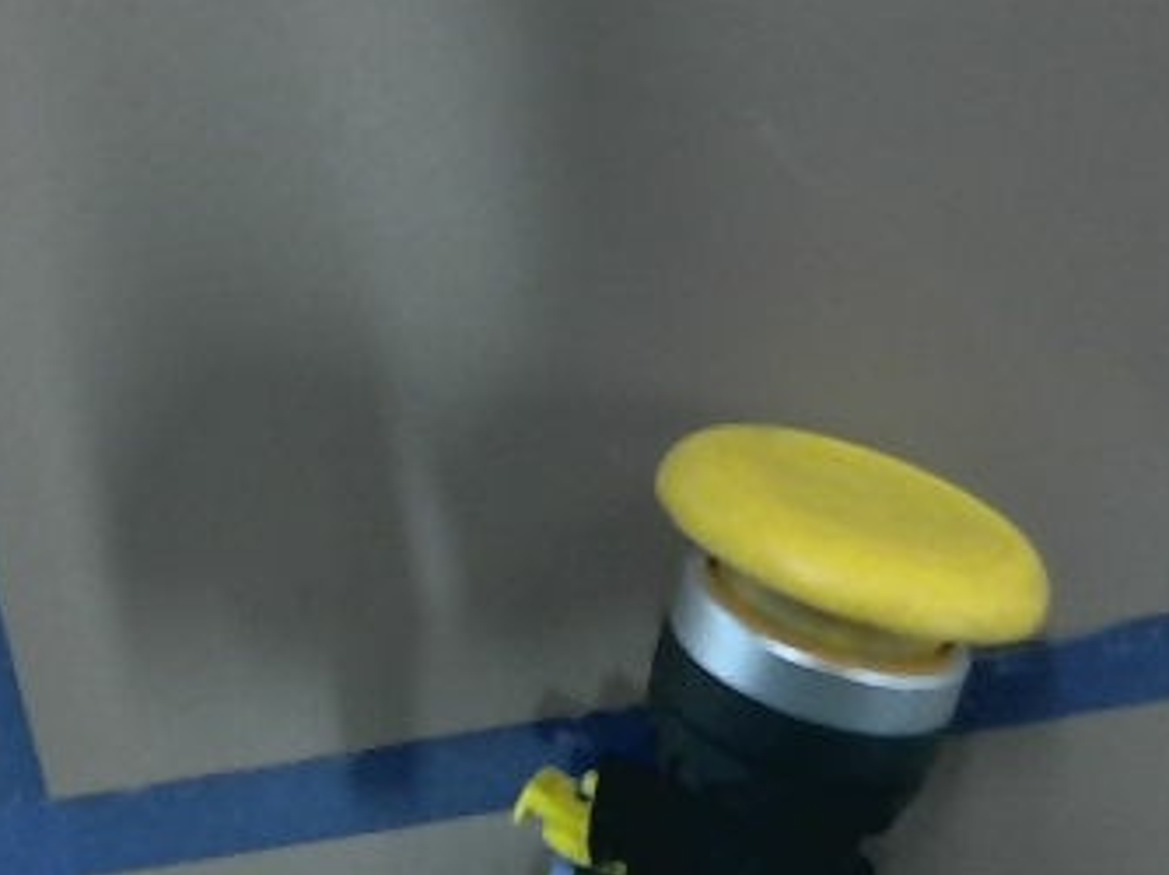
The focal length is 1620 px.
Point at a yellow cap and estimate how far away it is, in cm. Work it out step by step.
Location: (859, 537)
Edge pixels: (663, 469), (1048, 598)
Size in the image = sqrt((1048 - 663)**2 + (598 - 469)**2) = 406 px
Physical size ~ 3.8 cm
Distance from the camera = focal length * physical size / size in the image = 1620 * 3.8 / 406 = 15.2 cm
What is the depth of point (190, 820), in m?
0.187
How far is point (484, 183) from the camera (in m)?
0.174
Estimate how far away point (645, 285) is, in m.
0.175
